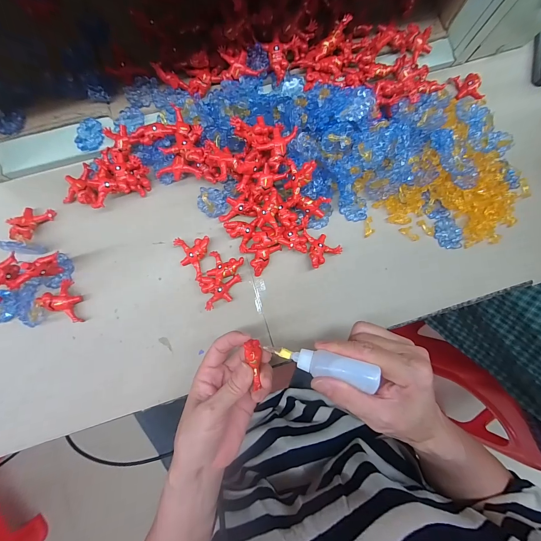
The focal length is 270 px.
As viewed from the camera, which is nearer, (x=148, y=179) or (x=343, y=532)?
(x=343, y=532)

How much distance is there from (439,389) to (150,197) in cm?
111.0

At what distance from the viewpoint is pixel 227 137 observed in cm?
29.7

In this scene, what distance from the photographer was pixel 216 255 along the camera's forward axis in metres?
0.31

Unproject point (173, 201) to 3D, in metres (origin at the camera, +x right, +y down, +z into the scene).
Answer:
(-0.115, -0.082, 0.319)

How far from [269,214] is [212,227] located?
0.07 metres

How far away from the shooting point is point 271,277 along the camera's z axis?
311 mm

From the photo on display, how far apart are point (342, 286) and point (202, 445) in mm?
207

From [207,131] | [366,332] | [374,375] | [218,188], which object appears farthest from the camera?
[218,188]

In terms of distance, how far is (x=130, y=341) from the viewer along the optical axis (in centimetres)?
29.8

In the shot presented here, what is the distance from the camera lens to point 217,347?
260 millimetres

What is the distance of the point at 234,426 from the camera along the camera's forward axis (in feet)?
0.84

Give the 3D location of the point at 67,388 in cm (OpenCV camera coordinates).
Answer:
(-22.0, 12.7, 29.0)

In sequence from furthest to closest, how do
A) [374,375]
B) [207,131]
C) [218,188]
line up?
1. [218,188]
2. [207,131]
3. [374,375]

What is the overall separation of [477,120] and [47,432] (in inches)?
23.61

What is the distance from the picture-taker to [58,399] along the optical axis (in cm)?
28.9

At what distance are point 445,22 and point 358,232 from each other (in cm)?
27.6

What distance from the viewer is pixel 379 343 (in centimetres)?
22.1

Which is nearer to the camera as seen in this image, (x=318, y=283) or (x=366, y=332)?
(x=366, y=332)

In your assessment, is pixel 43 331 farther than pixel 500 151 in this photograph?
No

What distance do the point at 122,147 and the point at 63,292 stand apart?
172 mm

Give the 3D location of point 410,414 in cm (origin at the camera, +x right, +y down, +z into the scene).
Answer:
(10.5, 10.8, 20.2)

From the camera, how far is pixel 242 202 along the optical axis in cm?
30.1
